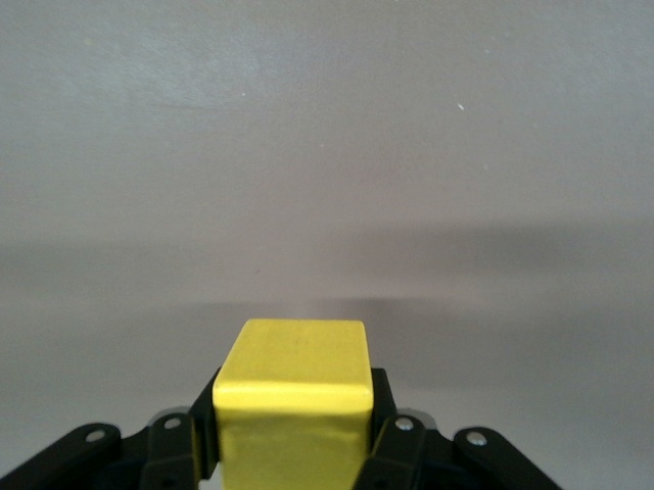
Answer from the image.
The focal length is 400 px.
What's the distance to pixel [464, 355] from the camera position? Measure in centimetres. About 24.9 cm
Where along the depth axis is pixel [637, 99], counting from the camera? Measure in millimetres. About 212 mm
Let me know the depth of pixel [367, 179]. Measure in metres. About 0.228 m
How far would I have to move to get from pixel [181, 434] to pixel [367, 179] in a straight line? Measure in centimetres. About 16.2 cm
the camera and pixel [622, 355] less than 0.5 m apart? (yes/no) Yes
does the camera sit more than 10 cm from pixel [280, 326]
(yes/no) Yes
